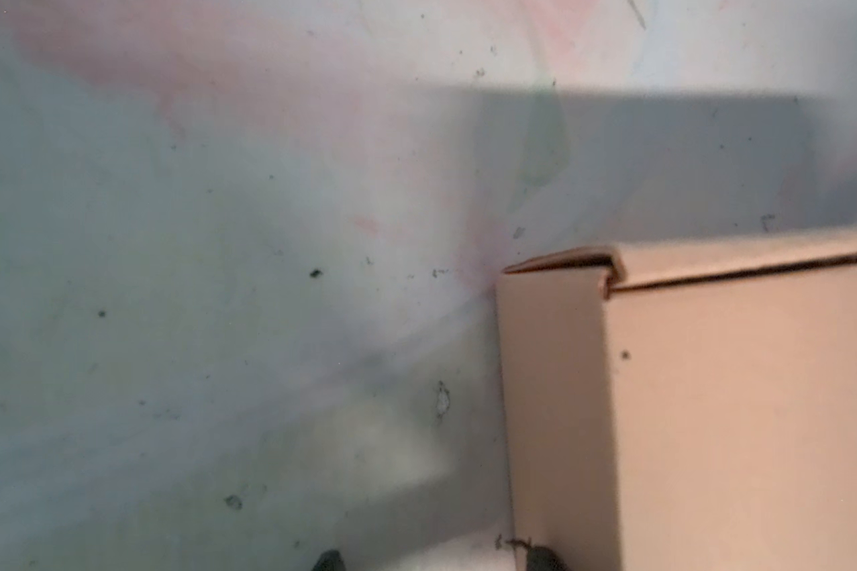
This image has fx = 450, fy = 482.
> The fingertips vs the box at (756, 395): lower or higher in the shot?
lower
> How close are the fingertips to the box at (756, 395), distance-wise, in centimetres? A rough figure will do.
7 cm
